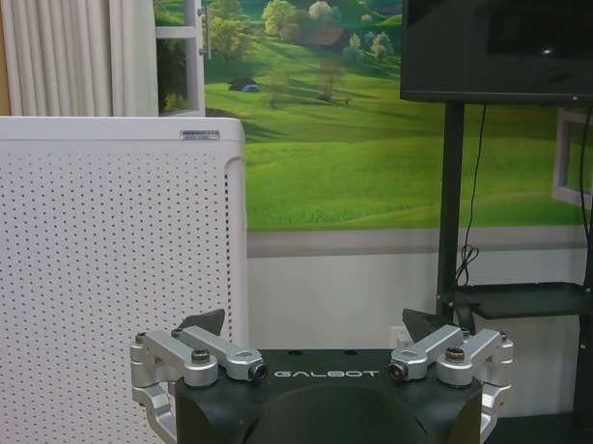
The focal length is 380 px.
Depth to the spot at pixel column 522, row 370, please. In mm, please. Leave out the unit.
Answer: 1375
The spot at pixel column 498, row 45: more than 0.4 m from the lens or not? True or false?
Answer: true
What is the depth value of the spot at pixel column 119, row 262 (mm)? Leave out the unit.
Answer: 701
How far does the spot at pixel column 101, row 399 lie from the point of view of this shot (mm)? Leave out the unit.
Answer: 728
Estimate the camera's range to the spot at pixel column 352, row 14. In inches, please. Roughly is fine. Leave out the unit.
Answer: 47
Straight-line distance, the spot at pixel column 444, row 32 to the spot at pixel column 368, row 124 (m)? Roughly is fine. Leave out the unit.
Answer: 0.35
